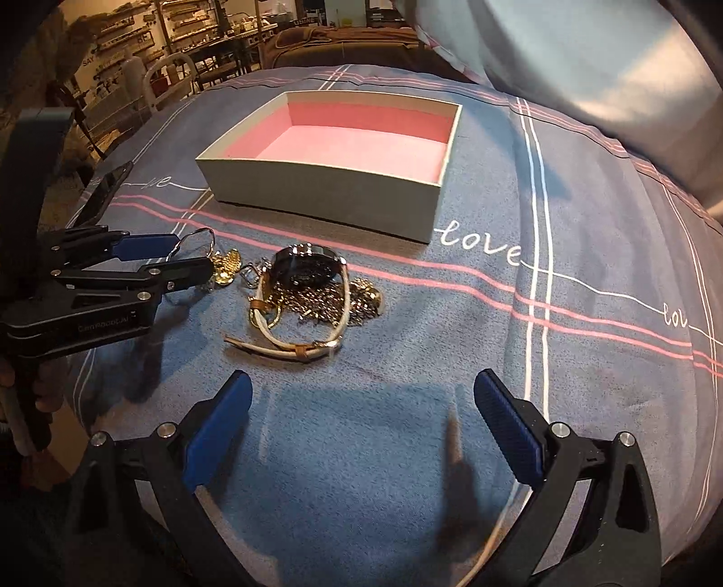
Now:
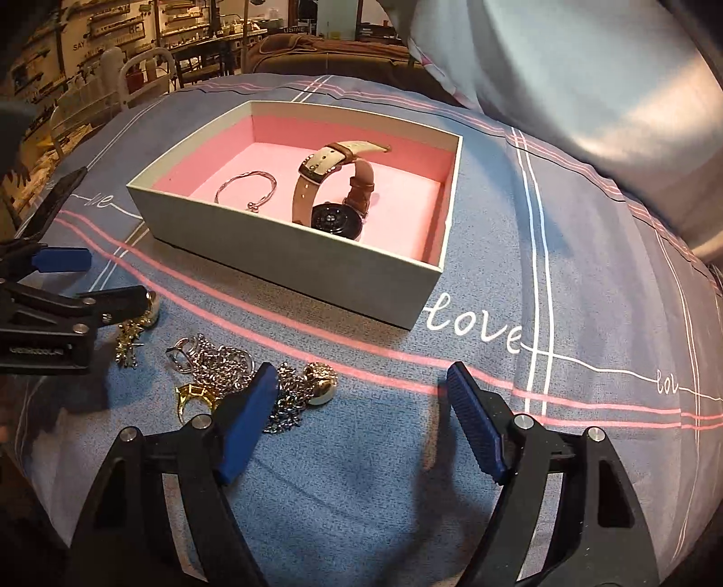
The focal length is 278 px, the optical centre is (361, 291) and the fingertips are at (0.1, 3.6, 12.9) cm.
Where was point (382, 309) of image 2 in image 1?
[404, 228]
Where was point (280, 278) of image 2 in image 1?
[325, 214]
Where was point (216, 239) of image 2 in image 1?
[276, 190]
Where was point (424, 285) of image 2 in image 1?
[430, 201]
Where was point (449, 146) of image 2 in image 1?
[452, 113]
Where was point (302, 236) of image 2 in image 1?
[339, 176]
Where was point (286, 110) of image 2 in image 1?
[316, 97]
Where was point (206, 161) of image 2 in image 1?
[255, 142]
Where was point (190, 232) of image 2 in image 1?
[252, 189]
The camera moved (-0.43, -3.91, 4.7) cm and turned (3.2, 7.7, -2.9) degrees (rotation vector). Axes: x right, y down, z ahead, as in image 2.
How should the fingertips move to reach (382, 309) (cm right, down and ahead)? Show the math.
Same point in image 1: (404, 228)
Lens distortion: small
Without the rotation = (404, 228) rotated by (-3.2, -7.7, 2.9) degrees = (369, 246)
Disparity in y = 246 − 309 = -63 px
Pixels from centre = 246 − 291 = -45 px
Depth = (focal length × move down − pixels from centre × move ahead) ÷ disparity = (278 × (-3.91) − (-45) × 4.7) ÷ (-63) = (-1086.98 − (-211.5)) ÷ (-63) = -875.48 ÷ (-63) = 13.9 cm
Right of the camera = (x − centre x) × depth ÷ focal length = (382 − 361) × 13.9 ÷ 278 = 1.1 cm
Down from the camera = (y − centre y) × depth ÷ focal length = (309 − 291) × 13.9 ÷ 278 = 0.9 cm
From the fingertips = (right, down, depth) − fingertips = (1.1, 0.9, 13.9) − (0.1, 3.6, 12.9) = (1.0, -2.7, 1.0) cm
If I closed now, would that point be between the fingertips? no
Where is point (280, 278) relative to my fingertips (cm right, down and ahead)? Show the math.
Same point in image 1: (325, 214)
Lens distortion: small
Without the rotation = (325, 214) rotated by (-3.2, -7.7, 2.9) degrees = (291, 226)
Disparity in y = 226 − 278 = -52 px
Pixels from centre = 226 − 291 = -65 px
Depth = (focal length × move down − pixels from centre × move ahead) ÷ disparity = (278 × (-3.91) − (-65) × 4.7) ÷ (-52) = (-1086.98 − (-305.5)) ÷ (-52) = -781.48 ÷ (-52) = 15.0 cm
Right of the camera = (x − centre x) × depth ÷ focal length = (280 − 361) × 15.0 ÷ 278 = -4.4 cm
Down from the camera = (y − centre y) × depth ÷ focal length = (278 − 291) × 15.0 ÷ 278 = -0.7 cm
From the fingertips = (right, down, depth) − fingertips = (-4.4, -0.7, 15.0) − (0.1, 3.6, 12.9) = (-4.5, -4.3, 2.1) cm
If I closed now, would that point be between the fingertips? no
